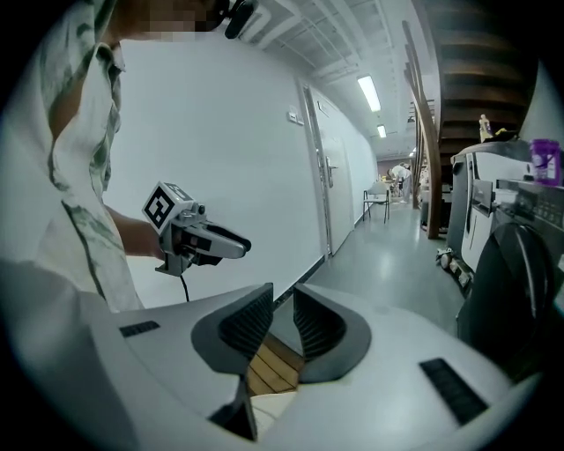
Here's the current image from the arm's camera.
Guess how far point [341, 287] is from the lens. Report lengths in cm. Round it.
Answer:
about 109 cm
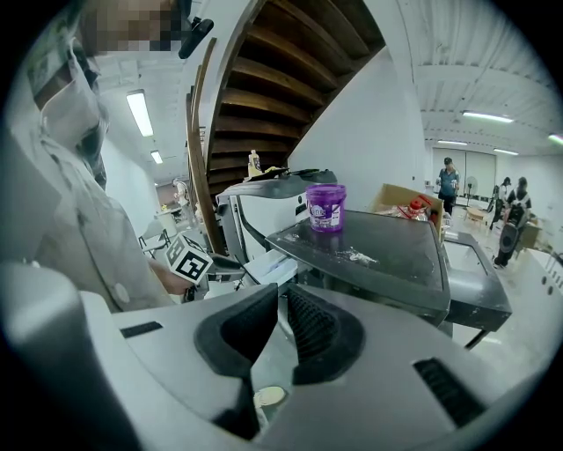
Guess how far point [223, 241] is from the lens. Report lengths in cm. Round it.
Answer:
about 186 cm
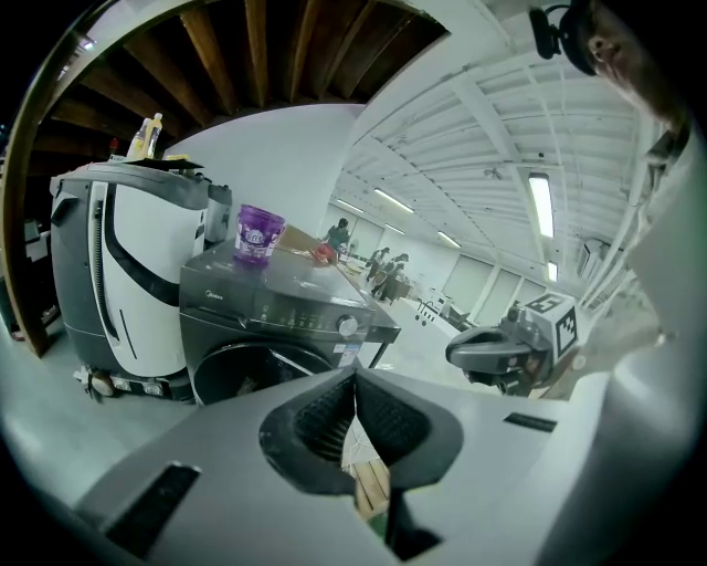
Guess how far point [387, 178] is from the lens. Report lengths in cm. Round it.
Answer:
about 334 cm
